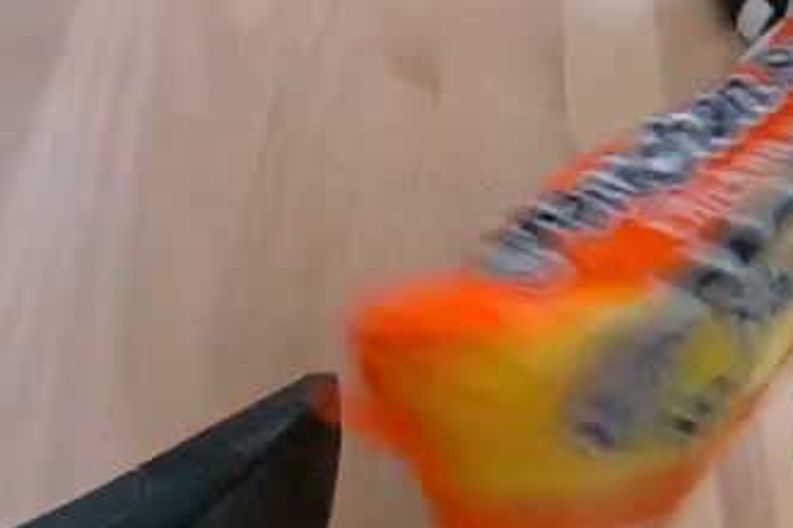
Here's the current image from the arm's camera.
In the end effector's own frame, reaching the packet seen at x=572, y=362 takes a move of 0.2 cm to the left, 1.7 cm up and 1.6 cm back.
